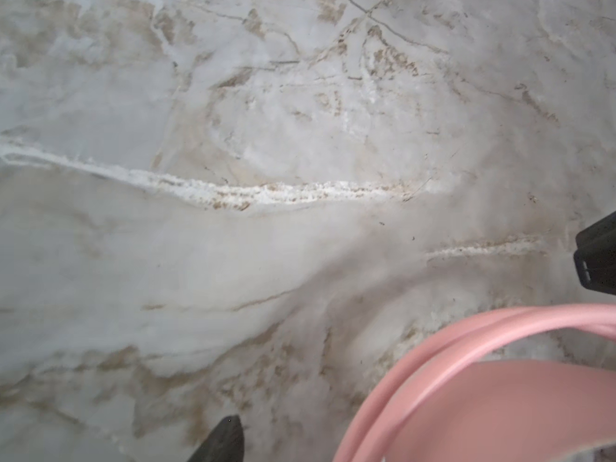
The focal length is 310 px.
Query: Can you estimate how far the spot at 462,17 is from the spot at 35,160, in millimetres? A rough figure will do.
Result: 262
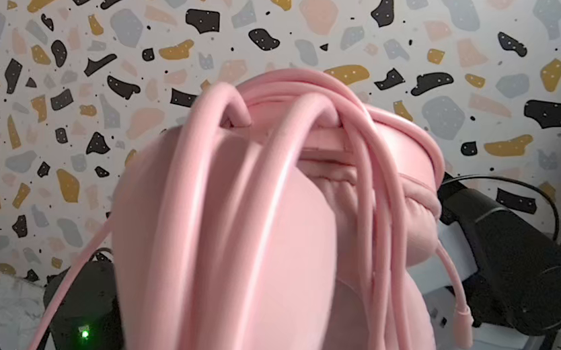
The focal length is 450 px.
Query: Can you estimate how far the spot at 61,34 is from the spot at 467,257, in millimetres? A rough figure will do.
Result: 646
